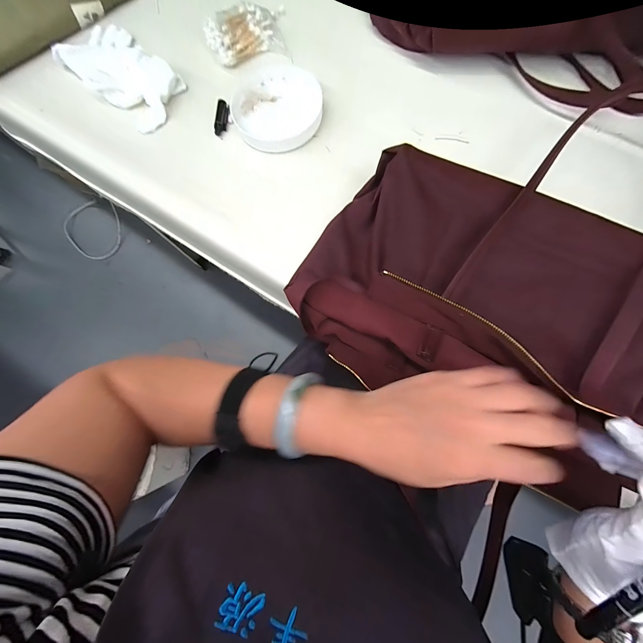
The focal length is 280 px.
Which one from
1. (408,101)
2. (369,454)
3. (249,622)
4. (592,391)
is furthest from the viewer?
(408,101)

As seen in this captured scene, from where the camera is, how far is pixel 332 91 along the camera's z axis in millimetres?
362

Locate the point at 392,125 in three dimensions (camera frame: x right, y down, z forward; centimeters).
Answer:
(8.8, -24.3, 34.8)

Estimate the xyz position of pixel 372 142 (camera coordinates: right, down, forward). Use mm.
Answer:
(63, -223, 348)

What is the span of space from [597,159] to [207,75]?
50.8 centimetres

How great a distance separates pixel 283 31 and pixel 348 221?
0.32m

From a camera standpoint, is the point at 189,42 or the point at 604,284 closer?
the point at 604,284

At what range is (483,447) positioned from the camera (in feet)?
0.54

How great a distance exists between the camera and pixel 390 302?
0.26m

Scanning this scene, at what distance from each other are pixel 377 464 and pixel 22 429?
0.24 m

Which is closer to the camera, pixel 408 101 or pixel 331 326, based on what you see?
pixel 331 326

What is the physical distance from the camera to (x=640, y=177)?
314 millimetres

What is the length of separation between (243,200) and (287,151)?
0.277 ft

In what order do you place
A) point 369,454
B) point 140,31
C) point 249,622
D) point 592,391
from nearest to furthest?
point 249,622 < point 369,454 < point 592,391 < point 140,31

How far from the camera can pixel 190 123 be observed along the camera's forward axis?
14.40 inches

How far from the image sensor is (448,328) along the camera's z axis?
0.25m

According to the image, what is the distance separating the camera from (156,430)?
0.698 feet

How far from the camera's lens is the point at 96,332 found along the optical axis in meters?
1.25

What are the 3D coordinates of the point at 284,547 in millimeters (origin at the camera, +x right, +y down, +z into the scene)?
(-19, 117, 145)

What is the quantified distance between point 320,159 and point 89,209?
1.33m

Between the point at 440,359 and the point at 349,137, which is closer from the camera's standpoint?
the point at 440,359

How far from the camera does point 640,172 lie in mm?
316

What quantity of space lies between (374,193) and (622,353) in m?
0.26
